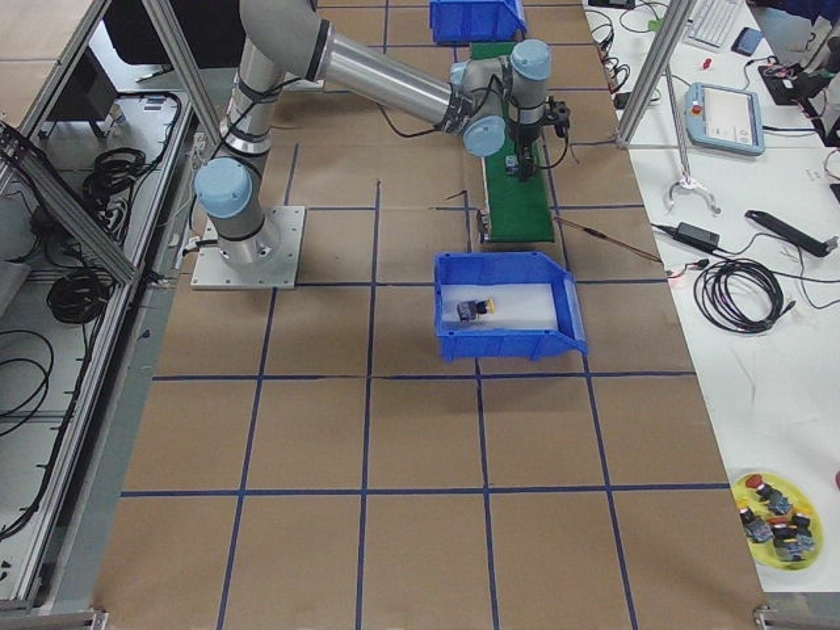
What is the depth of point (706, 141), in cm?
148.3
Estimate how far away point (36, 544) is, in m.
1.502
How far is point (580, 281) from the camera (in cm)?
118.2
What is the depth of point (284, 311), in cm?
114.7
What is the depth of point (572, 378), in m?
1.056
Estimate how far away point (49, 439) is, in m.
1.649
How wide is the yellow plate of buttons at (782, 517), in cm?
16.1
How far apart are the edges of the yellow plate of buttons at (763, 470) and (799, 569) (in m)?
0.181
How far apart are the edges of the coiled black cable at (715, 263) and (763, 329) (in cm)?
20.1
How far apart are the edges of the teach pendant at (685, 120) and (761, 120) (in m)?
0.237
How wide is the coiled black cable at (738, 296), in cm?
23.2
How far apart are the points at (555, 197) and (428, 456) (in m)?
0.768
